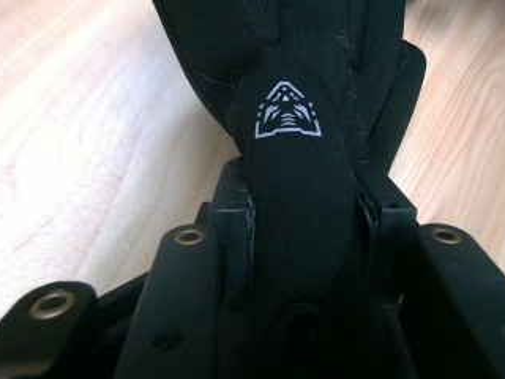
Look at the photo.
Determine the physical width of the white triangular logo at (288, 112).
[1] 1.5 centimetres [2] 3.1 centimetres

[1]

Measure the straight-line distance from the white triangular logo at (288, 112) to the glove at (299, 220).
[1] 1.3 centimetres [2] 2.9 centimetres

[2]

